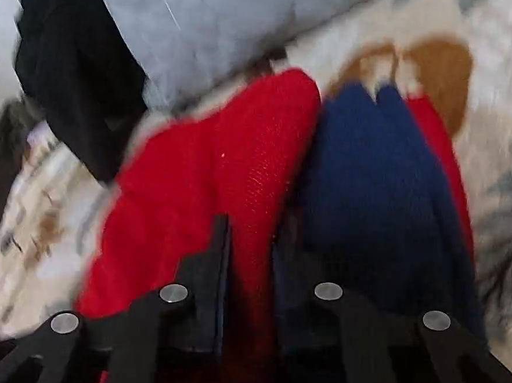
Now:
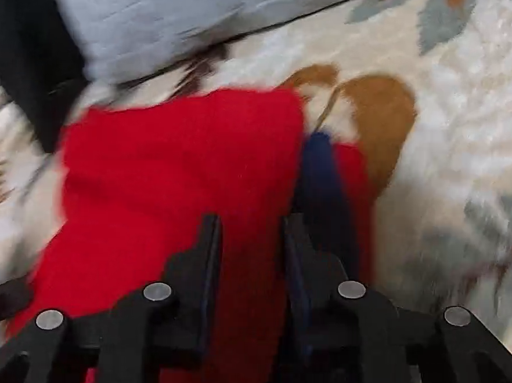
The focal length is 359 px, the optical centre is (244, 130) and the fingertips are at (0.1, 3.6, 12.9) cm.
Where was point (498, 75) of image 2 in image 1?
out of view
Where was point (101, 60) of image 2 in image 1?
[162, 77]
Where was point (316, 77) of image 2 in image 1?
[374, 51]
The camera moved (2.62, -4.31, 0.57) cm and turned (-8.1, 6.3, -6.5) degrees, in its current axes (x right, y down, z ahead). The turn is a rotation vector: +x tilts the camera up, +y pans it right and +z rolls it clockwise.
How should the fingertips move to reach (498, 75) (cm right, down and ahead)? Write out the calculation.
In image 1: out of view, so can't triangulate
Depth by eye ≈ 15.6 cm
Right of the camera ≈ 13.6 cm
Down from the camera ≈ -2.9 cm
From the fingertips = (right, down, depth) - fingertips = (13.6, -2.9, 15.6) - (0.1, 3.6, 12.9) = (13.5, -6.5, 2.7) cm
Would closing now pinch that exact spot? no
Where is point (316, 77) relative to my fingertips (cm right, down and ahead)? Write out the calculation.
In image 1: (374, 51)
Lens distortion: small
Corrected for the turn = (374, 51) rotated by (8.1, -6.3, 6.5) degrees = (346, 13)
Shift in y = 13 - 77 = -64 px
Pixels from centre = 13 - 130 = -117 px
Depth = (focal length × move down - pixels from centre × move ahead) / shift = (359 × (-4.31) - (-117) × 0.57) / (-64) = (-1547.29 - (-66.69)) / (-64) = -1480.6 / (-64) = 23.1 cm
Right of the camera = (x - centre x) × depth / focal length = (316 - 244) × 23.1 / 359 = 4.6 cm
Down from the camera = (y - centre y) × depth / focal length = (77 - 130) × 23.1 / 359 = -3.4 cm
From the fingertips = (right, down, depth) - fingertips = (4.6, -3.4, 23.1) - (0.1, 3.6, 12.9) = (4.5, -7.0, 10.2) cm
Would closing now pinch that exact spot? no
